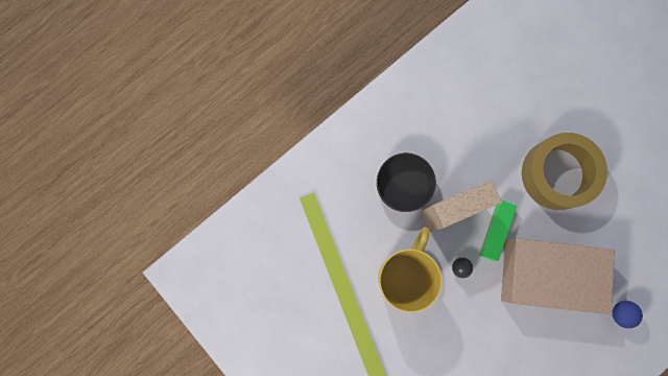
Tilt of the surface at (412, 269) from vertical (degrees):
90°
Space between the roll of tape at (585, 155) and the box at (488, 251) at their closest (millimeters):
32 mm
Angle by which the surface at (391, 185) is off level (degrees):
0°
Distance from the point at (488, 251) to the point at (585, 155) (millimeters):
201 mm
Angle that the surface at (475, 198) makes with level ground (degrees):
0°
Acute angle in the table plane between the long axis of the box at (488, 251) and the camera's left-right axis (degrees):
70°
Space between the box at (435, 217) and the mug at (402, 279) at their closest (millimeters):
10 mm
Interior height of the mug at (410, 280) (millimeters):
100 mm
